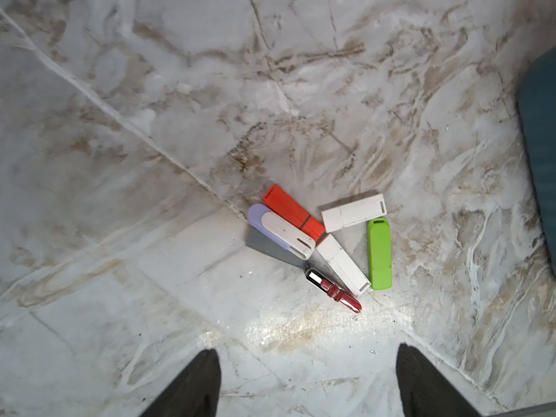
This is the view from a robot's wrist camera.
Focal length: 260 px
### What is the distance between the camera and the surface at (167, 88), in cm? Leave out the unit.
21.4

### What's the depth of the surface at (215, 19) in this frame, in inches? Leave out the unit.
8.4

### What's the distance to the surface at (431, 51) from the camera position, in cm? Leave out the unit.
21.8

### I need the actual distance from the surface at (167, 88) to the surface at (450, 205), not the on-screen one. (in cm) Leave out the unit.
25.7

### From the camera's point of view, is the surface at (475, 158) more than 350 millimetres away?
no

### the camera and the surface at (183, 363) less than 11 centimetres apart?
no

